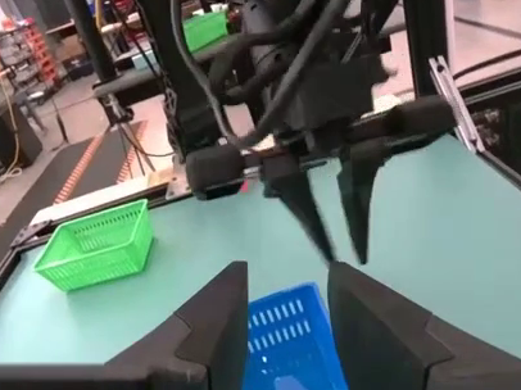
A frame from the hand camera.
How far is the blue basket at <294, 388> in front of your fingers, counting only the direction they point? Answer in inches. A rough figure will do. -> 7 inches.
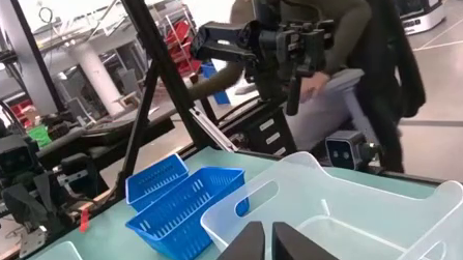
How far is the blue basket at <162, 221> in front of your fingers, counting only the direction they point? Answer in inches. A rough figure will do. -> 13 inches.
